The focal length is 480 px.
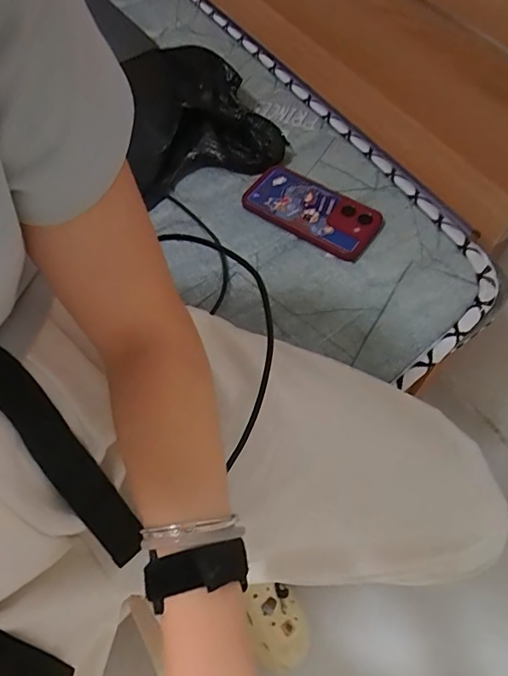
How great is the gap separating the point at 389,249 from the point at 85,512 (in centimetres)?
41.4

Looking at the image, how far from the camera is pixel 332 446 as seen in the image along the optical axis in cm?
38.5

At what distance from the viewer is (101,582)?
0.385 meters

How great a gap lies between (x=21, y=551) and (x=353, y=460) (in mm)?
249

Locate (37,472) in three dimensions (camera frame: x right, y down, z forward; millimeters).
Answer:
(-146, 91, 322)

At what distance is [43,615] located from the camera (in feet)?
1.172

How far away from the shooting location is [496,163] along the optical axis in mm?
670

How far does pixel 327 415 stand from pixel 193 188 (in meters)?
0.369

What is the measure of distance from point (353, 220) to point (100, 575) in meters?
0.450

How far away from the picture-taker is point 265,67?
72.6 cm

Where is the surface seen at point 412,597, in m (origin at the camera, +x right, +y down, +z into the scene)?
(0.251, 0.413, 0.758)

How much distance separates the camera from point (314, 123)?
0.675 meters

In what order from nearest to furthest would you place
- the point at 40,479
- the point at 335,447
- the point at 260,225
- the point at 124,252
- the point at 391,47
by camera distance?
1. the point at 124,252
2. the point at 40,479
3. the point at 335,447
4. the point at 260,225
5. the point at 391,47

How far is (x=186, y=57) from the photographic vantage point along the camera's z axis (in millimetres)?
675

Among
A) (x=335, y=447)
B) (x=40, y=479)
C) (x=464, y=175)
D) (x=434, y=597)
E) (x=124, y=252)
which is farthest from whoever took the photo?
(x=434, y=597)

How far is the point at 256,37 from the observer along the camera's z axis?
72.4 cm

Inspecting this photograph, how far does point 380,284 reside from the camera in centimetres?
54.6

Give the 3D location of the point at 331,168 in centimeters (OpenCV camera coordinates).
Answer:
(10.4, -22.6, 63.4)

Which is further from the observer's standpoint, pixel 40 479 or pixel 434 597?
pixel 434 597

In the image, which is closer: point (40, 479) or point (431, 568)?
point (40, 479)

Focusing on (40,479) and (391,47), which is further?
(391,47)

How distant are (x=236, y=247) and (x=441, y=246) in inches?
9.58

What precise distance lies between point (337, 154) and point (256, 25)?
25.7cm
